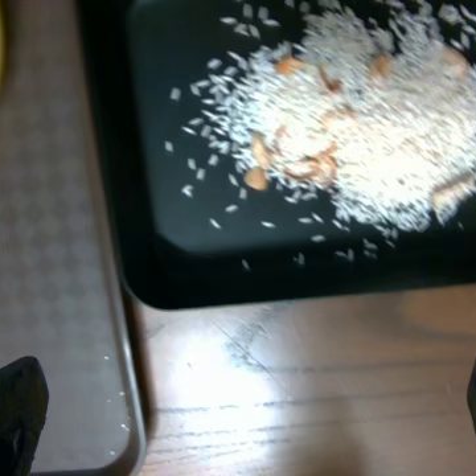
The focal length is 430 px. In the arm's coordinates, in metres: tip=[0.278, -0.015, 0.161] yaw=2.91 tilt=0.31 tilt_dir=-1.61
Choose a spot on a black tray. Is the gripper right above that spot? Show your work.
Black tray: at (154, 40)
Where the gripper would land: (267, 257)
Offset right in the picture ≈ -0.067 m
Offset up in the picture ≈ 0.128 m
Picture right, in the arm's axes = (cos(yaw), sin(yaw)) = (cos(2.91), sin(2.91)) = (-0.973, 0.230)
Picture up, in the arm's axes = (-sin(yaw), cos(yaw)) = (-0.230, -0.973)
Move = offset right * picture right + offset up * picture up = -0.067 * (-0.973, 0.230) + 0.128 * (-0.230, -0.973) = (0.036, -0.140) m
New position = tip + move = (0.278, -0.015) + (0.036, -0.140) = (0.314, -0.155) m
Distance to move = sqrt(0.036^2 + (-0.140)^2) = 0.145 m
Lined up (within 0.02 m)? 0.145 >= 0.02, so no
